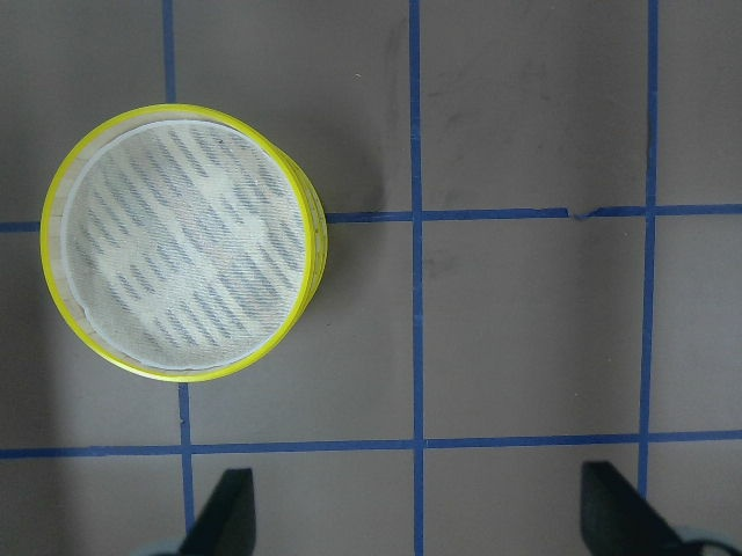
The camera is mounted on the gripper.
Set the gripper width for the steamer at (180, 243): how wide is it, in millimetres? 224 mm
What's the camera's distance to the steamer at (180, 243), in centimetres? 46.5 cm
